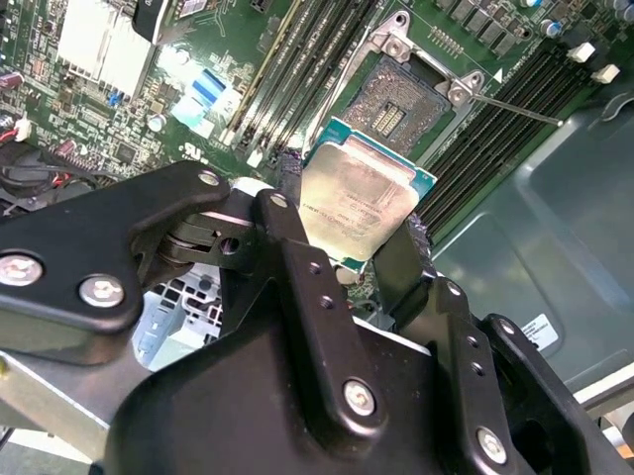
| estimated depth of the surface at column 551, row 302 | 191 millimetres |
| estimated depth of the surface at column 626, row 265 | 168 millimetres |
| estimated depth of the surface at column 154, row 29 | 156 millimetres |
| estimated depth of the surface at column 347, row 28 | 211 millimetres |
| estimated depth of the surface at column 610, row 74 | 205 millimetres |
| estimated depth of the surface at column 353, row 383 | 64 millimetres |
